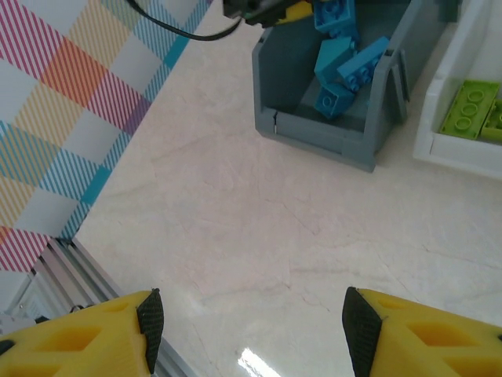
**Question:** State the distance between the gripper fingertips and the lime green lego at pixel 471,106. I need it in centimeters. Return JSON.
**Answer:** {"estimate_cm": 33.1}

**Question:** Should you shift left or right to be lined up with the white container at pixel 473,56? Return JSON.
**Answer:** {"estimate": "right"}

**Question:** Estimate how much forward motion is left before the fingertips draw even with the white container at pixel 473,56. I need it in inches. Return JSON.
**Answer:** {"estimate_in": 11.0}

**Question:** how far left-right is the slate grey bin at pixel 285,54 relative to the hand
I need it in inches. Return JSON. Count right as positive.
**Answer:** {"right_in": 1.6}

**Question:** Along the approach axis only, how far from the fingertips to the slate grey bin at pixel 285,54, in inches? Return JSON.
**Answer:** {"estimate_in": 13.0}

